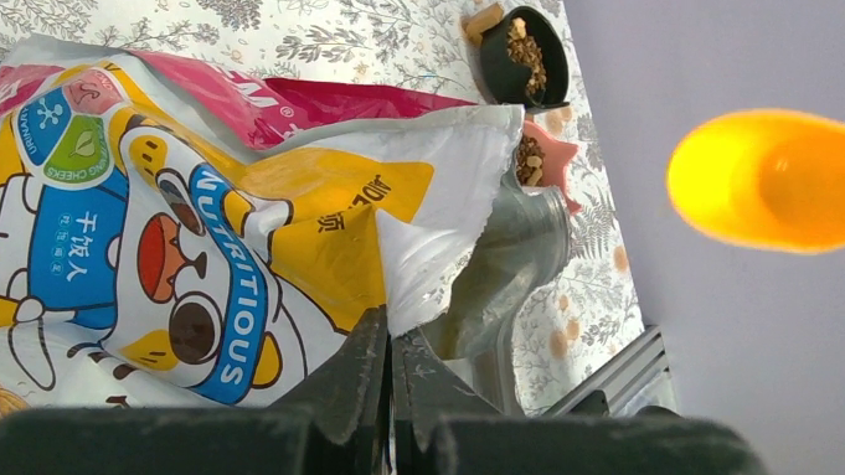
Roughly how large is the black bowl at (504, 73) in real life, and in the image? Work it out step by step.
Physical span ~ 12.2 cm
Edges: (524, 6), (524, 104)
Apparent span = 104 - 6 = 98 px
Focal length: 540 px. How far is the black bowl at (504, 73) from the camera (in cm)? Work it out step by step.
Distance = focal length * physical span / apparent span = 540 * 12.2 / 98 = 67.2 cm
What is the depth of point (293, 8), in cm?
48.4
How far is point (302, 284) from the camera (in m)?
0.155
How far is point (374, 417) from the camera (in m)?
0.080
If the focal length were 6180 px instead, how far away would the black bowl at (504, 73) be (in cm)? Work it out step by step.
Distance = focal length * physical span / apparent span = 6180 * 12.2 / 98 = 769.3 cm
